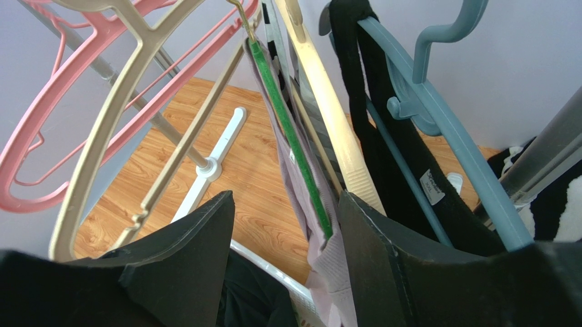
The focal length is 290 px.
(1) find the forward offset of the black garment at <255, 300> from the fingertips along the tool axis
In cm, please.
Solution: 4.4 cm
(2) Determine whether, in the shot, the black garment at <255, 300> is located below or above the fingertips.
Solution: Below
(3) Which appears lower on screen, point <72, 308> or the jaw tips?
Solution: Point <72, 308>
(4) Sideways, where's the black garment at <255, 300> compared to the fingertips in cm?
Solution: Left 5.0 cm
